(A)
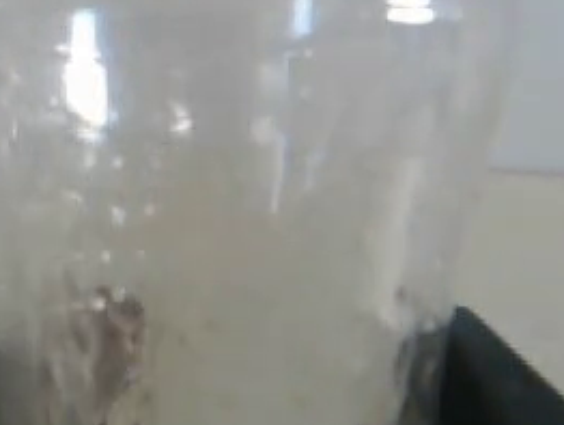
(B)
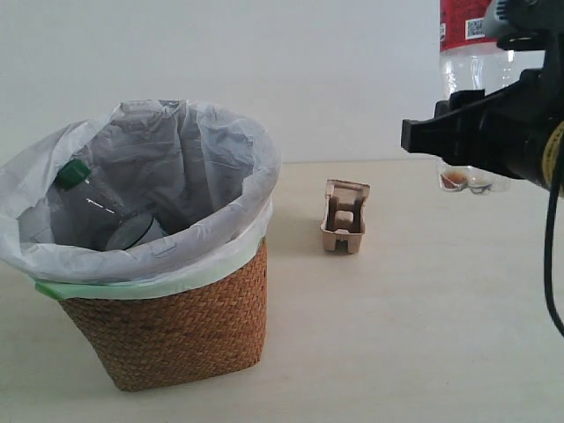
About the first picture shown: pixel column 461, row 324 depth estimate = 11.3 cm
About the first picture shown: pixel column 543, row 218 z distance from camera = 57.1 cm
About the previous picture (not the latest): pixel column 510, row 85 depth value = 55.7 cm
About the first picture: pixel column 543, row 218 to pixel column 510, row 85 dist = 7.2 cm
